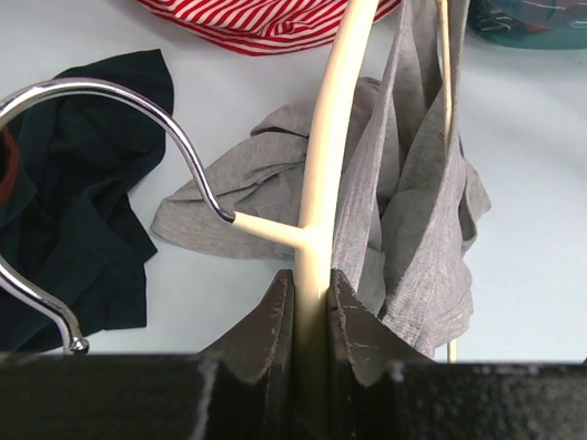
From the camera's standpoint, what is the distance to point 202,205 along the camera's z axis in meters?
0.395

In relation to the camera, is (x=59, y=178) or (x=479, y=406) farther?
(x=59, y=178)

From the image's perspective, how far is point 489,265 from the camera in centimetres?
37.5

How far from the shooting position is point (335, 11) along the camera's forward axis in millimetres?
459

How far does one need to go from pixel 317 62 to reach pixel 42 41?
11.83 inches

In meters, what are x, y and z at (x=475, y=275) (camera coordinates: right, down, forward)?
(0.160, 0.049, 0.372)

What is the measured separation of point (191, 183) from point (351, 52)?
0.915 ft

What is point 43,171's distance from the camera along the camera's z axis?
370 mm

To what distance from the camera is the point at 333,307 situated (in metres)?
0.108

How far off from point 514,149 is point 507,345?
0.193 metres

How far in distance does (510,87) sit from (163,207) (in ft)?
1.229

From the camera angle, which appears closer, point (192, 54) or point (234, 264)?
point (234, 264)

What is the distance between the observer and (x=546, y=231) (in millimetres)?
385

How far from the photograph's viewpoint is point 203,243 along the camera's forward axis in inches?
15.30

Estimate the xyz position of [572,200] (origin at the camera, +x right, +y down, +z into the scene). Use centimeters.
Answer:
(26.5, -1.9, 39.6)

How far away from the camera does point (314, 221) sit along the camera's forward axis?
129 millimetres

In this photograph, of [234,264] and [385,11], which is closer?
[234,264]
